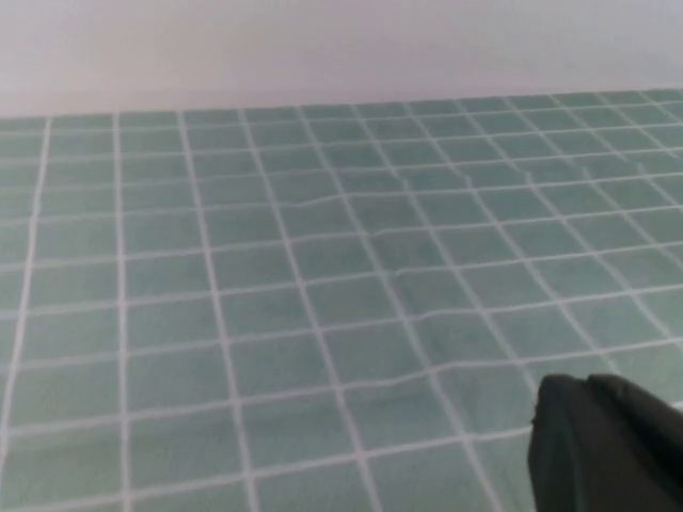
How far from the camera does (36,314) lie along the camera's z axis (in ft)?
1.212

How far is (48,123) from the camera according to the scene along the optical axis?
56.6 cm

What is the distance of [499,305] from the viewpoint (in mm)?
387

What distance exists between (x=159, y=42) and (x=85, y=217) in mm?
203

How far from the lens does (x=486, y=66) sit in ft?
2.100

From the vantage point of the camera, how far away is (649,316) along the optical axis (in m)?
0.382

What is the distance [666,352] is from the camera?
0.359 m

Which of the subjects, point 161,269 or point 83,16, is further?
point 83,16

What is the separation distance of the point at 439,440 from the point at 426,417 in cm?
1.4

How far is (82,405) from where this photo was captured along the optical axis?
1.045ft

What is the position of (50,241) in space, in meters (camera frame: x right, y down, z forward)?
(-0.186, -0.014, 0.425)

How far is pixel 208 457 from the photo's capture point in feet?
0.974

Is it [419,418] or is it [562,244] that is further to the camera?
[562,244]

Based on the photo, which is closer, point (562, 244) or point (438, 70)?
point (562, 244)

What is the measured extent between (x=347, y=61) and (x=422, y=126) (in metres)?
0.100

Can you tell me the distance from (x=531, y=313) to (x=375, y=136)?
0.806 ft

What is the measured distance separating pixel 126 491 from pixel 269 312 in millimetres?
129

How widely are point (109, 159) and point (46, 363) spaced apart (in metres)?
0.224

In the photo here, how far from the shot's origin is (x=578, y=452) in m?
0.086

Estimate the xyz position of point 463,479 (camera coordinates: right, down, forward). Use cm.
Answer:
(5.7, 9.7, 29.1)

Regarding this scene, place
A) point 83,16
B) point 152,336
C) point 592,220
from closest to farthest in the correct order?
point 152,336, point 592,220, point 83,16

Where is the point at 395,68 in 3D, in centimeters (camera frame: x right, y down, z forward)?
(5.8, -18.7, 62.6)

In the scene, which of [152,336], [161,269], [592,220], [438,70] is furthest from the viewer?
[438,70]
